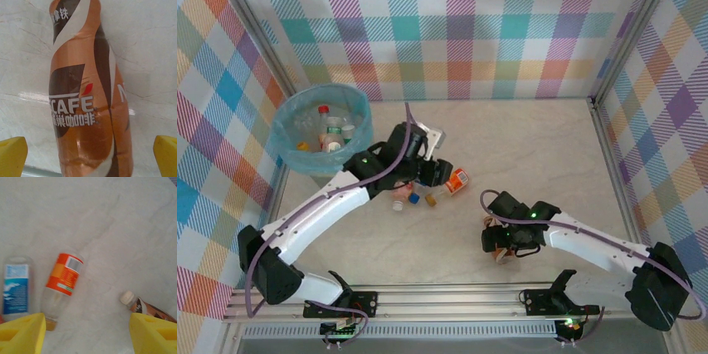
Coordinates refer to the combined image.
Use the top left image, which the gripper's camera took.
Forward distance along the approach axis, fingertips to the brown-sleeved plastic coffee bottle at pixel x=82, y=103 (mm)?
5

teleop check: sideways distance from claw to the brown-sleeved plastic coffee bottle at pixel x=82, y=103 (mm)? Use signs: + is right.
-5

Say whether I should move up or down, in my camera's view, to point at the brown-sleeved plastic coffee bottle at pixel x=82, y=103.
up

